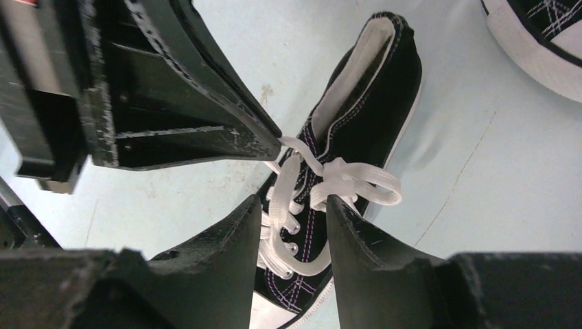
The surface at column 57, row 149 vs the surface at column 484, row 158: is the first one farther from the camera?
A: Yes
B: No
B

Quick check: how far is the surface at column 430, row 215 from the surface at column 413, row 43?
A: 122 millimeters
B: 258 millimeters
A

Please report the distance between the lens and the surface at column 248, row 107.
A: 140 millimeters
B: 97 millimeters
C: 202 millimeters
A

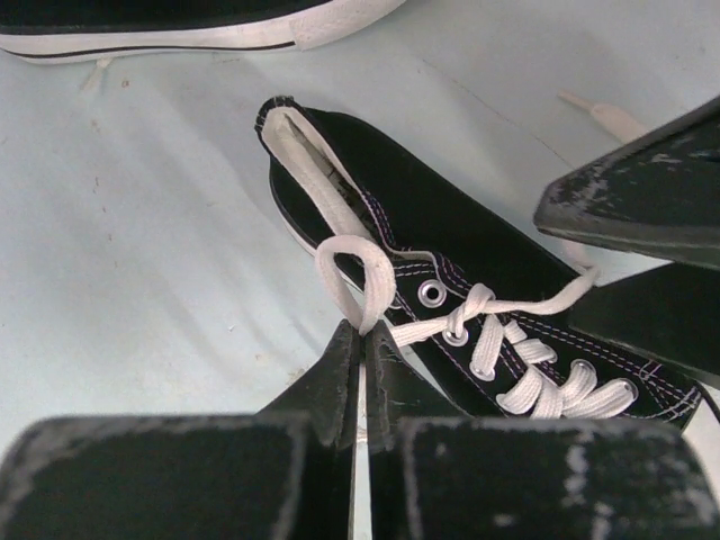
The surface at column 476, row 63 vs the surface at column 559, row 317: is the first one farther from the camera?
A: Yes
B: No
A

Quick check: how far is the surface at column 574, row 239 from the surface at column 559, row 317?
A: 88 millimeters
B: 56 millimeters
A

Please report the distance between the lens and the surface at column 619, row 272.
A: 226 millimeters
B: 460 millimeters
A

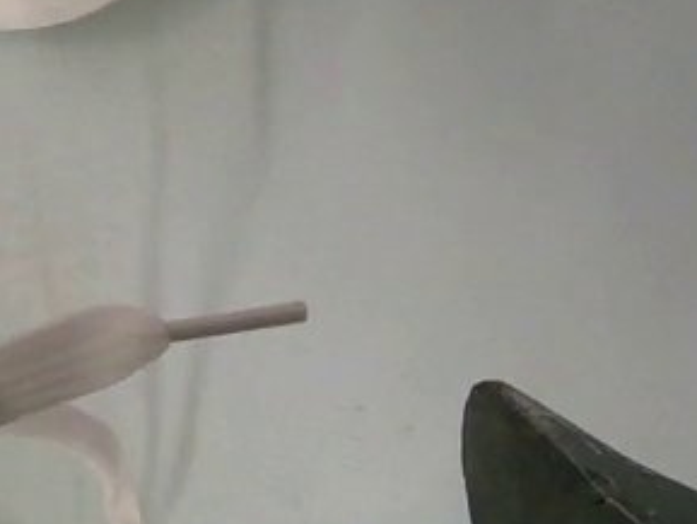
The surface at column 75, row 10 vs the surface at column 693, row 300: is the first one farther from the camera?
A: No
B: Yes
B

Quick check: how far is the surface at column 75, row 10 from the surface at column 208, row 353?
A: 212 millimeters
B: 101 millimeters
B

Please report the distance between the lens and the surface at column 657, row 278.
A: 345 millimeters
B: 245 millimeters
B

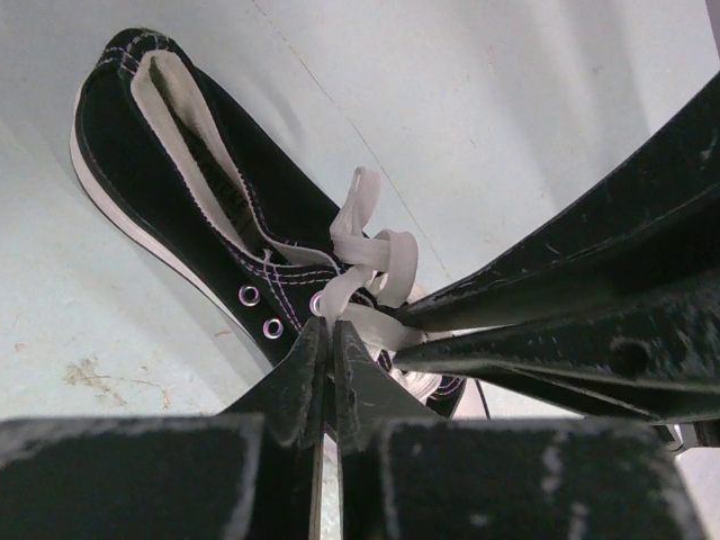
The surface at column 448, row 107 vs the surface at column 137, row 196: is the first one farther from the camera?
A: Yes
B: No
A

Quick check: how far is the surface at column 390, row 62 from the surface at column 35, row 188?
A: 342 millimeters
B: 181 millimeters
B

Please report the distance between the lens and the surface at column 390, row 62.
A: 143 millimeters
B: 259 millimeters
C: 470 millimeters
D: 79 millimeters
B

